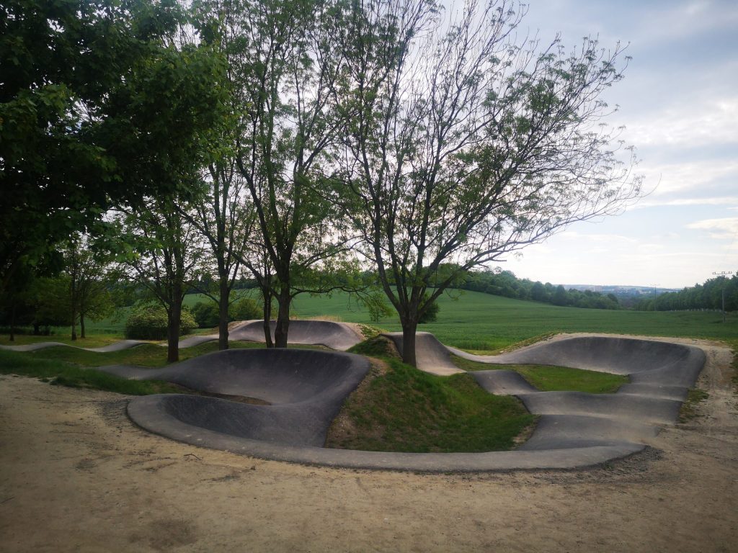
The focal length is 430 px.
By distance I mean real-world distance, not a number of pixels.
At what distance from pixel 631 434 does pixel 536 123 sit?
11933 millimetres

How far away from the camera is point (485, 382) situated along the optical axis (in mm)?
18047

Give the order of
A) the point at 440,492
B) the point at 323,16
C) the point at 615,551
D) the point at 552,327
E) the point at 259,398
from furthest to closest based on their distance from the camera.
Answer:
the point at 552,327, the point at 323,16, the point at 259,398, the point at 440,492, the point at 615,551

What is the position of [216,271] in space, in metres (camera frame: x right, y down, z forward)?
(-7.80, -0.28, 22.25)

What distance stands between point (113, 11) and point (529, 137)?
47.8 ft

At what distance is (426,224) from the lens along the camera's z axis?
17.8 metres

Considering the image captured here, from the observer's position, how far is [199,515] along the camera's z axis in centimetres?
446

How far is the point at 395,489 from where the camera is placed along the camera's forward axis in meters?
5.54

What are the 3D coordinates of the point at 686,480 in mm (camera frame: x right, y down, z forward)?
(4633, 2982, 6344)

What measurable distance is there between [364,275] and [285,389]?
7648 mm

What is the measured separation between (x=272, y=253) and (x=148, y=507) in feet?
50.3

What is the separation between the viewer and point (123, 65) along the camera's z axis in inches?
277

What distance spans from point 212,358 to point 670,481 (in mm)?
14819

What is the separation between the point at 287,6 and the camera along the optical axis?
17297mm

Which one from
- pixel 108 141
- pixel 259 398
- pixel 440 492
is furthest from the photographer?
pixel 259 398

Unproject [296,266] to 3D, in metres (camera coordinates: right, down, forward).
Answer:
(-3.28, -0.44, 19.67)

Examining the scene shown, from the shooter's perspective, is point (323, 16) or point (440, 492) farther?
point (323, 16)

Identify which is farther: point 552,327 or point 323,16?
point 552,327

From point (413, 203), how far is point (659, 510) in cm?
1415

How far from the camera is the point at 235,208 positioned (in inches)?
868

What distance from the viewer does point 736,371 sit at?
53.4 ft

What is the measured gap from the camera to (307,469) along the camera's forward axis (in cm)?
619

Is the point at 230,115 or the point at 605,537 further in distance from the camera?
the point at 230,115
